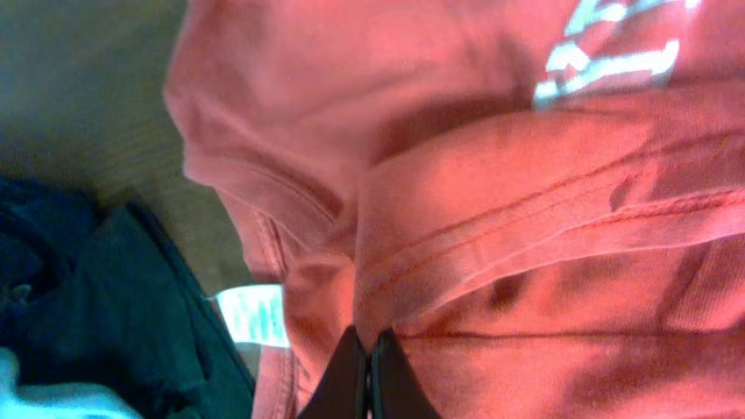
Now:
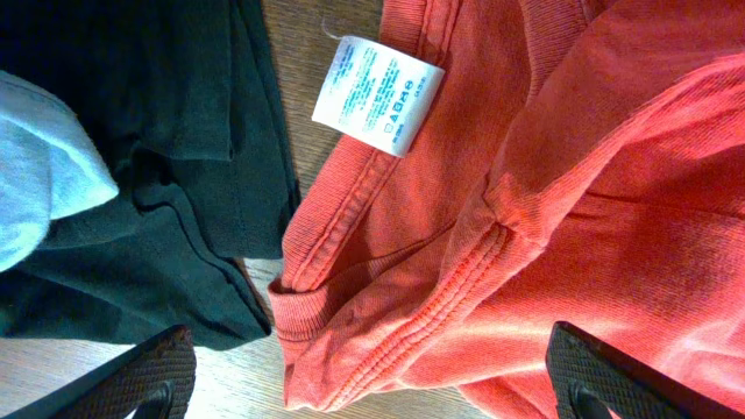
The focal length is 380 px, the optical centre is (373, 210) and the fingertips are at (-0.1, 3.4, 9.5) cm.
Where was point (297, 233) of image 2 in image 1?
out of view
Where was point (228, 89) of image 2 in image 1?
[192, 338]
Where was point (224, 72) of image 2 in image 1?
[187, 329]
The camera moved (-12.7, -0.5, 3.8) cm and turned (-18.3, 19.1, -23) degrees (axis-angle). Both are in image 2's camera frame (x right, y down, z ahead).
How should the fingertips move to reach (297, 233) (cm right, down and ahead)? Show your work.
In image 1: out of view, so can't triangulate
Estimated depth ≈ 15.0 cm
Right of the camera = (x - centre x) * depth / focal length = (297 - 373) * 15.0 / 380 = -3.0 cm
Down from the camera = (y - centre y) * depth / focal length = (233 - 210) * 15.0 / 380 = 0.9 cm
From the fingertips = (right, down, depth) - fingertips = (-3.0, 0.9, 15.0) - (-0.1, 3.4, 9.5) = (-2.9, -2.5, 5.5) cm
Between the fingers? no
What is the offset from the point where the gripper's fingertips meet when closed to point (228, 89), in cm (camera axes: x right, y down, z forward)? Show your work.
In image 1: (192, 338)
Lens distortion: small
Without the rotation = (192, 338) rotated by (18.3, -19.1, 23) degrees = (-12, 102)
Disparity in x = -12 - 228 = -240 px
Pixels from centre = -12 - 373 = -385 px
Depth = (focal length * move right - pixels from centre * move ahead) / disparity = (380 * (-12.7) - (-385) * 3.8) / (-240) = (-4826 - (-1463)) / (-240) = -3363 / (-240) = 14.0 cm
Right of the camera = (x - centre x) * depth / focal length = (228 - 373) * 14.0 / 380 = -5.3 cm
Down from the camera = (y - centre y) * depth / focal length = (89 - 210) * 14.0 / 380 = -4.5 cm
From the fingertips = (right, down, depth) - fingertips = (-5.3, -4.5, 14.0) - (-0.1, 3.4, 9.5) = (-5.2, -7.9, 4.5) cm
Between the fingers? no
